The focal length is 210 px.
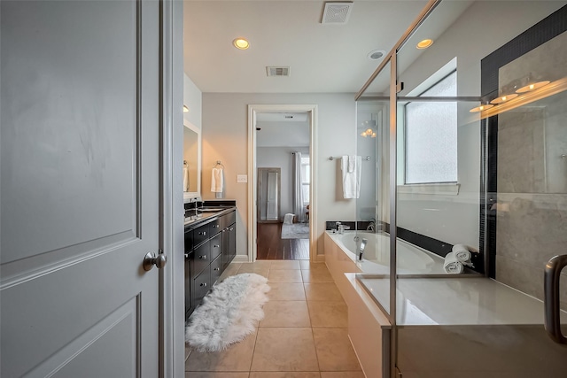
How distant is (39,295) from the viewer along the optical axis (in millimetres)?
419

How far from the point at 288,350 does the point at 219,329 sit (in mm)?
551

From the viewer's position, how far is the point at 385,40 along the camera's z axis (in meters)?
2.09

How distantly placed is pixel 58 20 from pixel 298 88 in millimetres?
2978

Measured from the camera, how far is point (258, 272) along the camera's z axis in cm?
286

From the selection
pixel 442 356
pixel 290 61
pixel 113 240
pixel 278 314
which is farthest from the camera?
pixel 290 61

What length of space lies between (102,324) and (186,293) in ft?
4.02

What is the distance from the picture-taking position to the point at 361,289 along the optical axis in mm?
1432

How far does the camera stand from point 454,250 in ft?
5.00

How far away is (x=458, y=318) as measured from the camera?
1.10 m

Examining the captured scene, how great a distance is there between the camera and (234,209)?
3273mm

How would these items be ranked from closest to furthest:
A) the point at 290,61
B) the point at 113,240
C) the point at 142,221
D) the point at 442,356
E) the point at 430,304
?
the point at 113,240
the point at 142,221
the point at 442,356
the point at 430,304
the point at 290,61

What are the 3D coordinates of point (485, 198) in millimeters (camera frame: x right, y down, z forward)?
(1320, 64, 1398)

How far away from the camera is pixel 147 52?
2.43ft

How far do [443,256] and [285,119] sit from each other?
4445 mm

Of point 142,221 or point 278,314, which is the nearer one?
point 142,221

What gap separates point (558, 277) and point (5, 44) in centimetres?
131

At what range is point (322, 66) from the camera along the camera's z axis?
2.57m

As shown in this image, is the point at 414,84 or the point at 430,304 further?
the point at 414,84

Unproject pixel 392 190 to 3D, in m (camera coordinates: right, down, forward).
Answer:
(0.65, 0.01, 1.29)

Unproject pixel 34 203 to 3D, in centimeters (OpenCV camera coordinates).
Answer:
(-49, 3, 42)

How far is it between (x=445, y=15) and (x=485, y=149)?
0.90 m

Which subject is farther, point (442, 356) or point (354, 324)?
point (354, 324)
